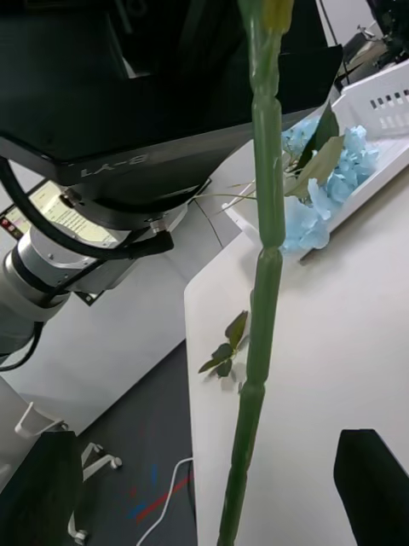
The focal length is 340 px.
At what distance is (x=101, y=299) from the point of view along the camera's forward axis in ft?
8.436

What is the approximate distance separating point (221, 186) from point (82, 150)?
237.1cm

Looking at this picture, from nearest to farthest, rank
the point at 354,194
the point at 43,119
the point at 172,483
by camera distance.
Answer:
the point at 43,119, the point at 354,194, the point at 172,483

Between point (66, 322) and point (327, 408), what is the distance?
256.5 centimetres

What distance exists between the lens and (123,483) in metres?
1.933

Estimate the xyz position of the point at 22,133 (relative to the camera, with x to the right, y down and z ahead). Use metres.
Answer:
(-0.045, -0.036, 0.084)

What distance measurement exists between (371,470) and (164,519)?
175.7cm

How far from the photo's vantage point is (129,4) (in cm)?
8.8

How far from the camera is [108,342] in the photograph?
2.696 metres

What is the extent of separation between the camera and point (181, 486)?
5.107 ft

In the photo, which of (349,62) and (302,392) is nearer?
(302,392)

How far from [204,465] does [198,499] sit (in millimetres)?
38

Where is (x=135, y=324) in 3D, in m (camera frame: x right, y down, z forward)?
(-0.518, 0.402, 2.670)

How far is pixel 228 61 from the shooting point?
0.098 meters

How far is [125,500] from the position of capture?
1797 millimetres

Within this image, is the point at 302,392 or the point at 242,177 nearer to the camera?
the point at 302,392

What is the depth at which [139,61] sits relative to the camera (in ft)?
0.317

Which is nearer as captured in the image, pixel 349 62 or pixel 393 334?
pixel 393 334

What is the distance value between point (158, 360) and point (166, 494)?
127.1 cm

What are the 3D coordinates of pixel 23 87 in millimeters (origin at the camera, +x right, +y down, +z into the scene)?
(-45, -48, 85)

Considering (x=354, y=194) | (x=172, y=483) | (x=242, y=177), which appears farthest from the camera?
(x=242, y=177)

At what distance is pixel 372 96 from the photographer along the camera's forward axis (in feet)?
2.028

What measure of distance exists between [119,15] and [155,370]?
112.31 inches
